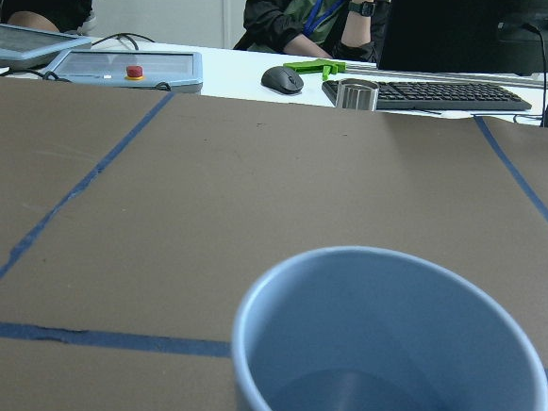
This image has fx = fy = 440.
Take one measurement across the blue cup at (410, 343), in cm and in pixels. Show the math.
Actual span ≈ 8.0 cm
Edges: (232, 343), (530, 343)
Apparent span = 530 - 232 = 298 px
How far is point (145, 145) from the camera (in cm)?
43.7
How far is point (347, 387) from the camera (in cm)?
17.0
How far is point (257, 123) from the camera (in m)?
0.508
